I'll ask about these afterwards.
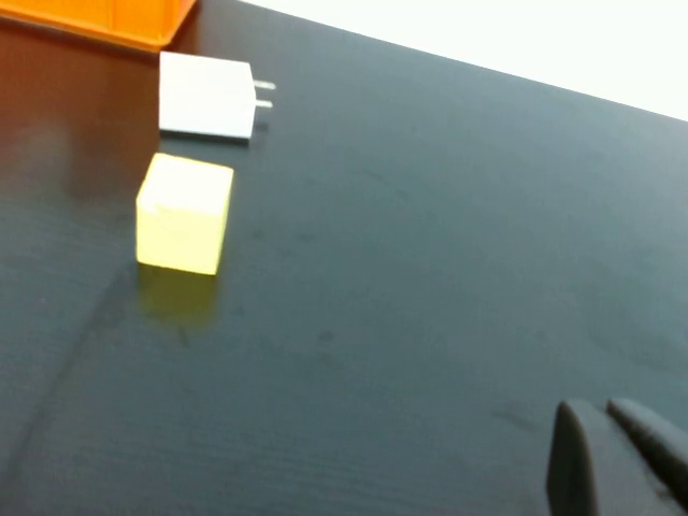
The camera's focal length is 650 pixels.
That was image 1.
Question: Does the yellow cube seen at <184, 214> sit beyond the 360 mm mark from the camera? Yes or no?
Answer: no

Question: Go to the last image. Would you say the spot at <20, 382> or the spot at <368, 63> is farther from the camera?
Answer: the spot at <368, 63>

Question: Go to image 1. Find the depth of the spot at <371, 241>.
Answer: about 340 mm

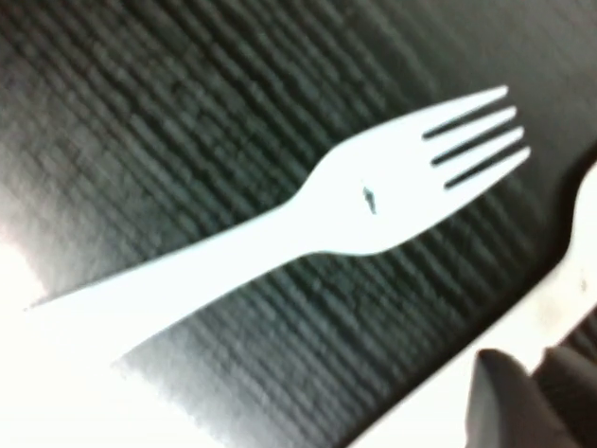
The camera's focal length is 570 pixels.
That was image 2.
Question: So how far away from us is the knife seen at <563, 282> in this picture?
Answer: about 143 mm

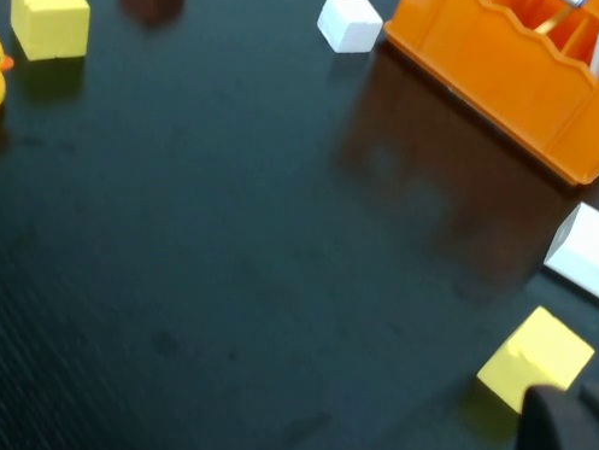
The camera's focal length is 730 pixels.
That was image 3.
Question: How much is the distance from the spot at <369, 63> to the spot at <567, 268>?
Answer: about 201 mm

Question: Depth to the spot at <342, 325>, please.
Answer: about 373 mm

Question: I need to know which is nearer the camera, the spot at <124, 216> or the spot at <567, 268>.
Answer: the spot at <124, 216>

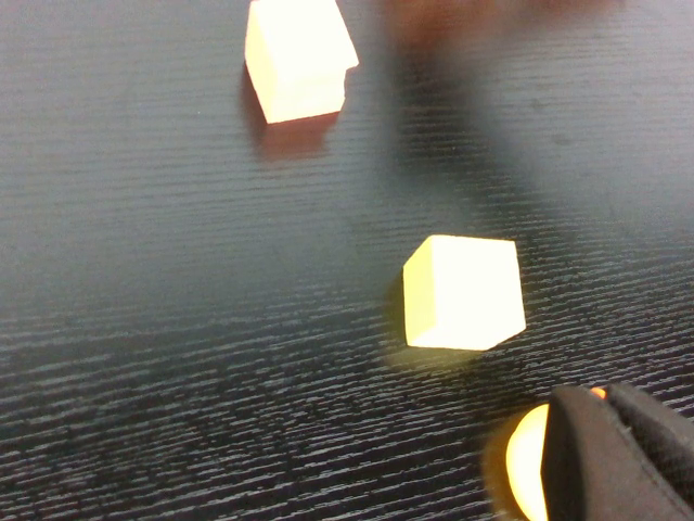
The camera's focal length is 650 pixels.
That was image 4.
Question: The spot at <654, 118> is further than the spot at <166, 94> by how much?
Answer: about 62 mm

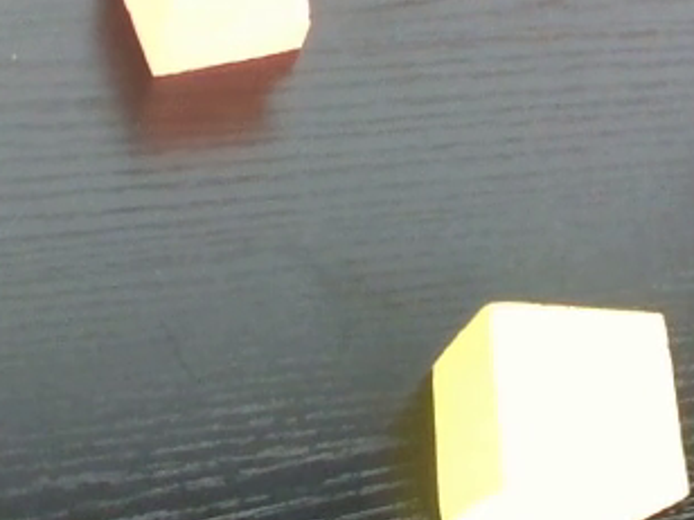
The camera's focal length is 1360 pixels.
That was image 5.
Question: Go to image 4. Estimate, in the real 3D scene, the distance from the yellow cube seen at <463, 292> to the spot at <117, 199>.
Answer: about 148 mm

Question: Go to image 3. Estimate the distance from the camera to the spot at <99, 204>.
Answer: about 374 mm

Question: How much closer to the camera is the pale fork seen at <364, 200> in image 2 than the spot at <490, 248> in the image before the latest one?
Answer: 127 mm

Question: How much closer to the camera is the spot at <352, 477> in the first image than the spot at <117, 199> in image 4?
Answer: 40 mm

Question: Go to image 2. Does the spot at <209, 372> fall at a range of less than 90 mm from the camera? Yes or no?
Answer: no

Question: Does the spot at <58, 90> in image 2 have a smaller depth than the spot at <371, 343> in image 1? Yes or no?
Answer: yes

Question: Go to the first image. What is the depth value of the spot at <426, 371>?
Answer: about 282 mm

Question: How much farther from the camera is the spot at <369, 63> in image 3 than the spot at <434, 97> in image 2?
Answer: 394 mm

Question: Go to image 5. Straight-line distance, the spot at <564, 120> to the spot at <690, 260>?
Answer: about 45 mm

